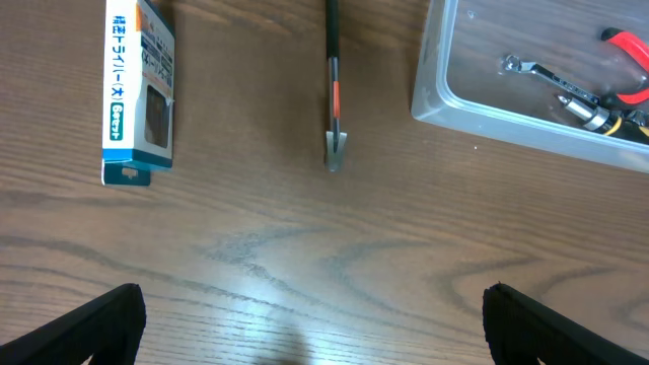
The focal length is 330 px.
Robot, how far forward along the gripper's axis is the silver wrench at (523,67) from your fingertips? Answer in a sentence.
It's 285 mm.
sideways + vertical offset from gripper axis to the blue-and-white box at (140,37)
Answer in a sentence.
Shift 137 mm to the left and 63 mm up.
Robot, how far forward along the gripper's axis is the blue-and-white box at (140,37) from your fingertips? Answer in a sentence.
It's 191 mm.
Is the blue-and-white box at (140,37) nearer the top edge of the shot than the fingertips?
Yes.
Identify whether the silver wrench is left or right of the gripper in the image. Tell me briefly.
Should be right.
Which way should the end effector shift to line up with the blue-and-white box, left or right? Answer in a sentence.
The answer is left.
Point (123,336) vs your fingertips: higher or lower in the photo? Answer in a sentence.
In the photo, point (123,336) appears lower than the fingertips.
